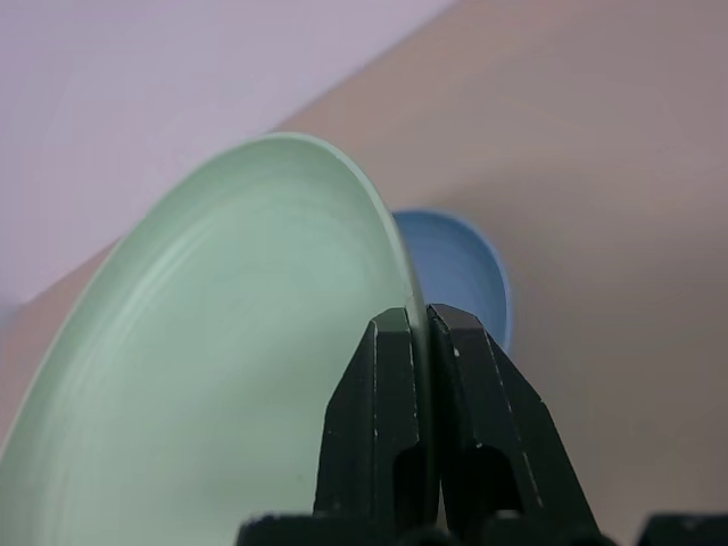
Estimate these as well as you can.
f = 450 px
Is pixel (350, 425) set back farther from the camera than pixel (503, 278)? no
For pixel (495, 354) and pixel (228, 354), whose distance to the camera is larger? pixel (228, 354)
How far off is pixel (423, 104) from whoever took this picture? 0.372 m
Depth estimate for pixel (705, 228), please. 0.191 m
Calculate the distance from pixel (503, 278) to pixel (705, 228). 0.088 m
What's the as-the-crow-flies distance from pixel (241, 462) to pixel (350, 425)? 0.087 m
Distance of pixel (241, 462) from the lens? 0.137 m
